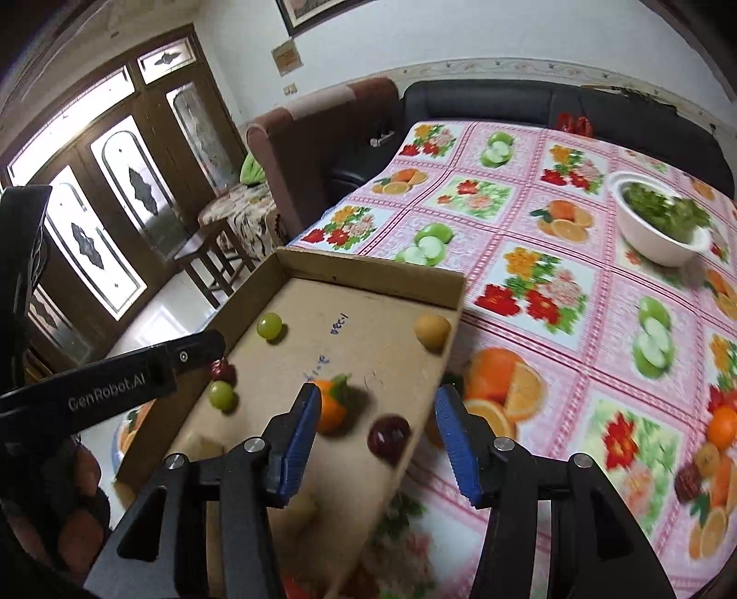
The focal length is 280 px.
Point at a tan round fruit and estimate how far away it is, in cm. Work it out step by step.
Pixel: (431, 330)
Endpoints: (415, 325), (448, 339)
Span in the image = √((448 − 415)² + (339 − 325)²) = 36 px
Actual span ≈ 2.6 cm
Distance from the camera = focal length × actual span ÷ span in the image = 280 × 2.6 ÷ 36 = 20.2 cm
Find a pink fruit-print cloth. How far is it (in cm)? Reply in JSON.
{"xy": [553, 285], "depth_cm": 21.7}
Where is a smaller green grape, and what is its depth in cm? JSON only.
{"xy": [221, 396], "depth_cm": 20.1}
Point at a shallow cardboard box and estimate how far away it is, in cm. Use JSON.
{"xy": [368, 271], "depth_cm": 24.5}
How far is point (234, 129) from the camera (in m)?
2.394
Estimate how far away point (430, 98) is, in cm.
115.1
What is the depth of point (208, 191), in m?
2.468
